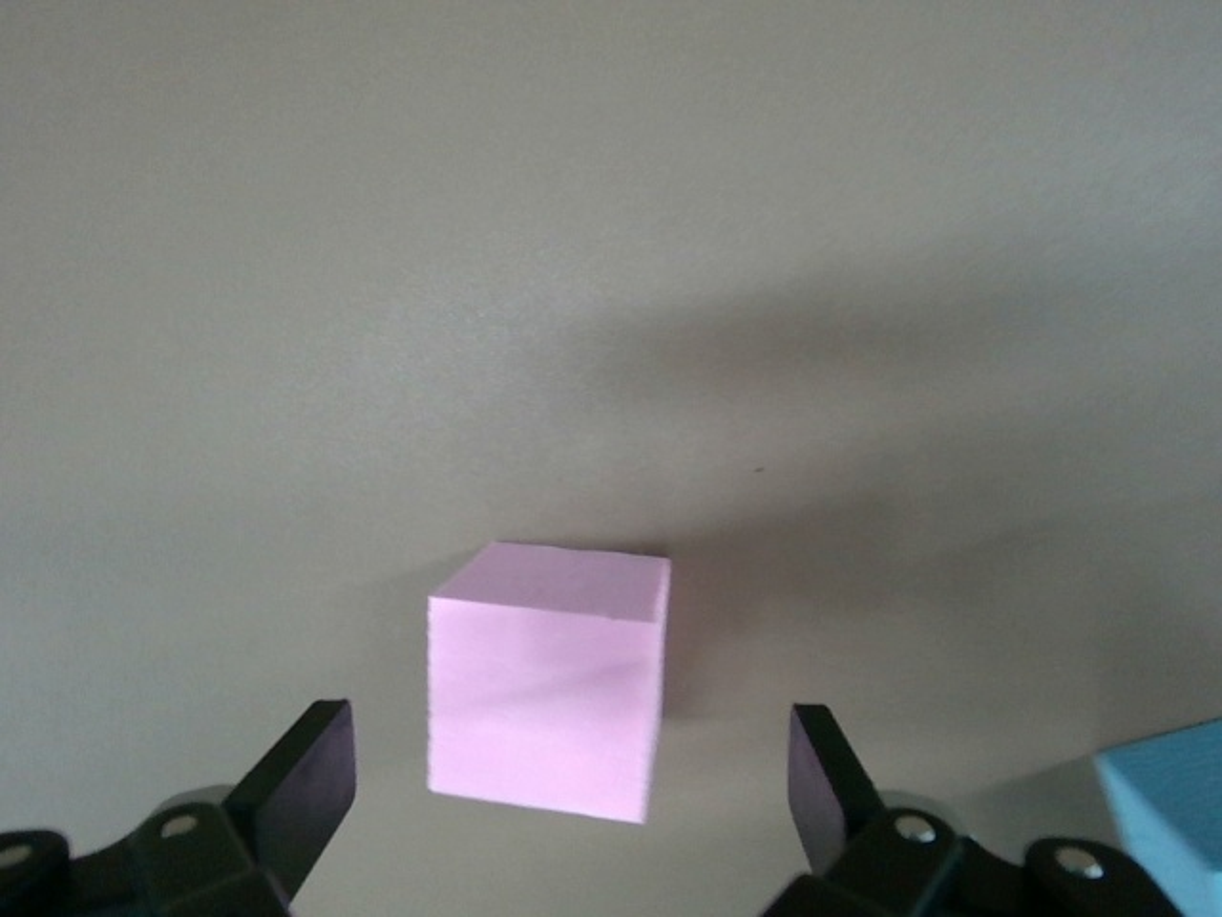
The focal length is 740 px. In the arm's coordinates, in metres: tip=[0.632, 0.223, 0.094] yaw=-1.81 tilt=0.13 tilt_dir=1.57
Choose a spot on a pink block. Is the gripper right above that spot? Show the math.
Pink block: pixel (548, 677)
Where the gripper would land: (596, 680)
Gap right in the image ~ -0.013 m
Gap up in the image ~ 0.000 m
Image right, in the arm's axes = (cos(yaw), sin(yaw)) = (cos(-1.81), sin(-1.81)) = (-0.237, -0.972)
Image up, in the arm's axes = (-sin(yaw), cos(yaw)) = (0.972, -0.237)
Move = gap right * image right + gap up * image up = -0.013 * (-0.237, -0.972) + 0.000 * (0.972, -0.237) = (0.003, 0.013) m
New position = tip + move = (0.632, 0.223) + (0.003, 0.013) = (0.635, 0.236) m
Distance to move = sqrt(0.003**2 + 0.013**2) = 0.013 m
Lined up (within 0.02 m)? 0.013 < 0.02, so yes
